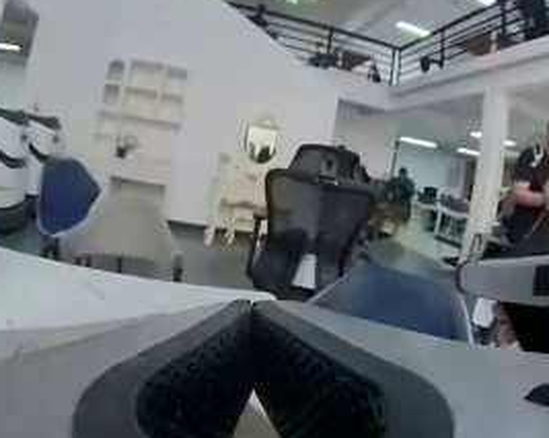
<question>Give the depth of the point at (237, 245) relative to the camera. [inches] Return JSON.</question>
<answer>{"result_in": 140.1}</answer>
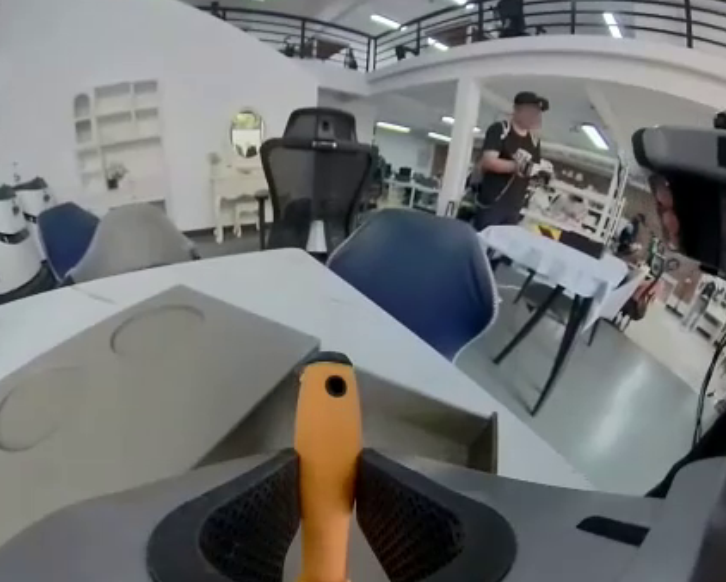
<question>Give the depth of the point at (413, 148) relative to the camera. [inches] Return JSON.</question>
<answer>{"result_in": 240.2}</answer>
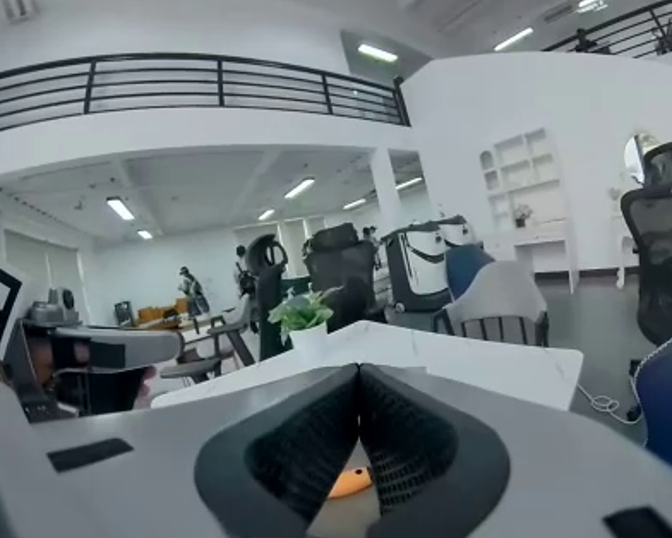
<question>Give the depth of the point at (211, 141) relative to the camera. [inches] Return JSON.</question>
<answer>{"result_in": 94.5}</answer>
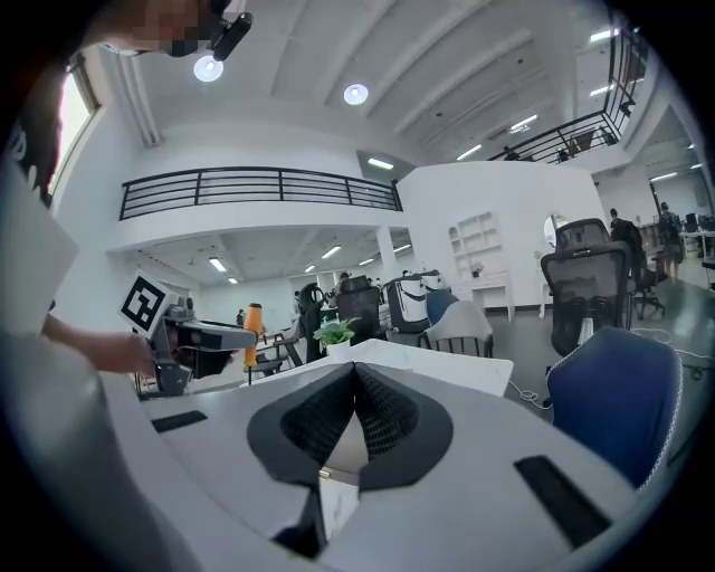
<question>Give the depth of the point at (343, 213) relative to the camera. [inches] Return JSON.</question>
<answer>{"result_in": 126.8}</answer>
